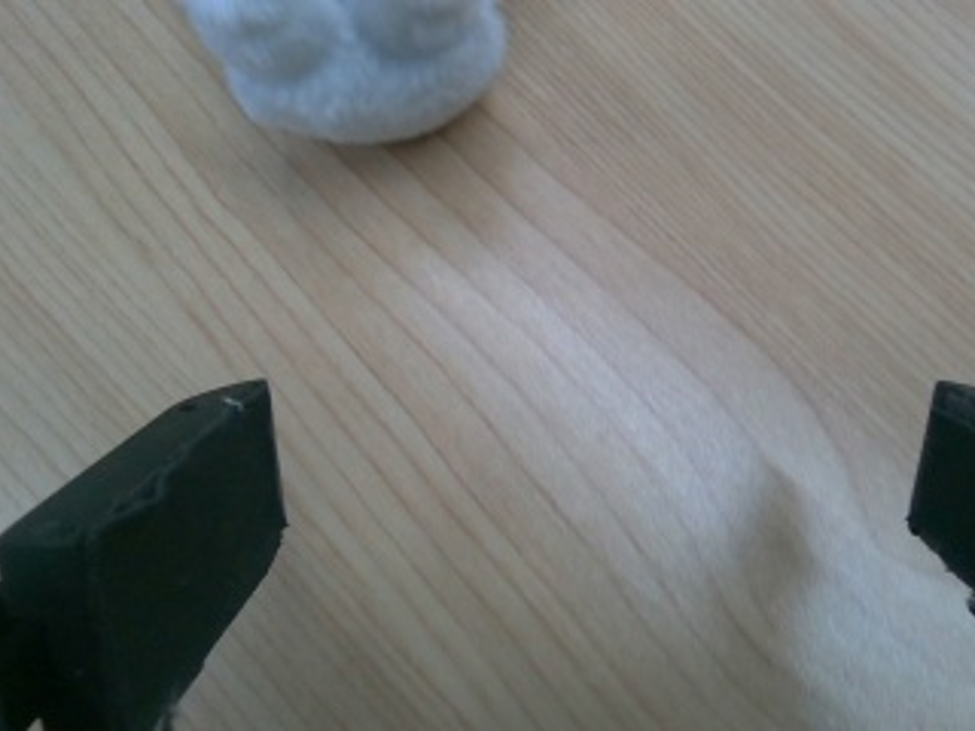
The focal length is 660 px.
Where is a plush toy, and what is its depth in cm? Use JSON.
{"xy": [354, 71], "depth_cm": 12.7}
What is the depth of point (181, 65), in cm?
15.6
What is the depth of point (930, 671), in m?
0.113
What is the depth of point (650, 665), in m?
0.114
